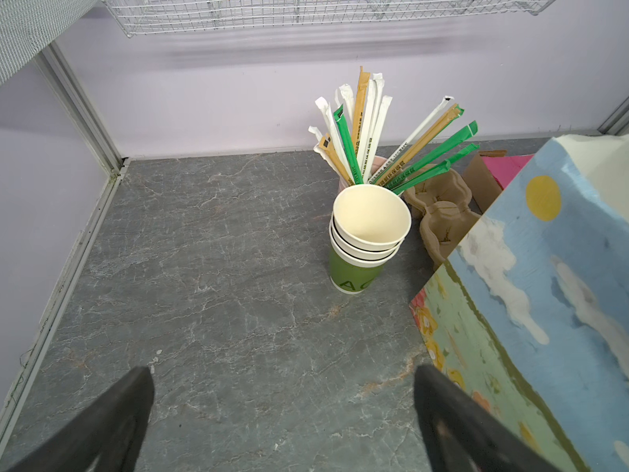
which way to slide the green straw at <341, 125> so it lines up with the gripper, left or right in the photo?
left
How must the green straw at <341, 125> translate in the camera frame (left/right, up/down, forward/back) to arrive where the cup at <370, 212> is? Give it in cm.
right by 5.2, down by 8.6, forward by 5.8
